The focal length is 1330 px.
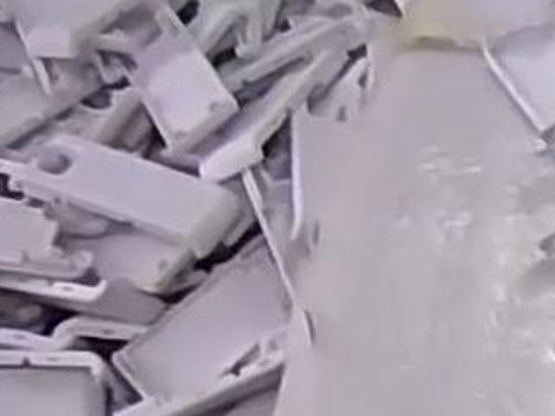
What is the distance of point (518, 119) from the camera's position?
1.937 ft

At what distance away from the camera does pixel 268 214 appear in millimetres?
612

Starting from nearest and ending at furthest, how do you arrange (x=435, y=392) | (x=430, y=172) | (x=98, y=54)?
(x=435, y=392) < (x=430, y=172) < (x=98, y=54)

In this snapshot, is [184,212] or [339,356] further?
[184,212]

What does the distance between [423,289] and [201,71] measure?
0.19m

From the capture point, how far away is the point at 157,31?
0.69 m

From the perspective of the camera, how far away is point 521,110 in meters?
0.59

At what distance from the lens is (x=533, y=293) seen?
517 mm

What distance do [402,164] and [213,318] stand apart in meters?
0.11

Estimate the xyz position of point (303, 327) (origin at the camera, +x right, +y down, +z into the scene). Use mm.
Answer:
(10, 47, 525)

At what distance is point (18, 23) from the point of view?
72.9cm

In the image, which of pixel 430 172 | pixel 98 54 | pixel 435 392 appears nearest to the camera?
pixel 435 392

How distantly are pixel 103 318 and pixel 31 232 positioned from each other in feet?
0.18

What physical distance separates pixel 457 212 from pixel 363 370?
0.293 feet

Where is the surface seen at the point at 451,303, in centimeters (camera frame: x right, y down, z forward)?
(6.8, 3.8, 52.1)

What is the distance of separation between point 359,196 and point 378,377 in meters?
0.10

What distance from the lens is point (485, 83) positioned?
0.62m

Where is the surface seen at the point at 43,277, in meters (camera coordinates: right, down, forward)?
(-0.106, 0.032, 0.621)

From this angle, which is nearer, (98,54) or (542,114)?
(542,114)

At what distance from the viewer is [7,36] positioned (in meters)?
0.73

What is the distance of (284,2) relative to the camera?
0.76m

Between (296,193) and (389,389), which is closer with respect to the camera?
(389,389)

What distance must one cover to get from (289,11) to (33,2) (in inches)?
5.52
